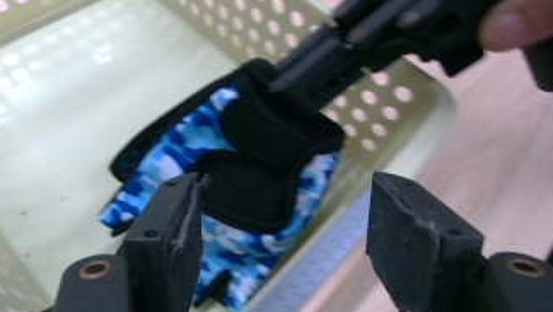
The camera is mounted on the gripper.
1. I need to know which is nearer the camera, the spot at (x=241, y=215) or the spot at (x=471, y=11).
The spot at (x=471, y=11).
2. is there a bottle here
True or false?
False.
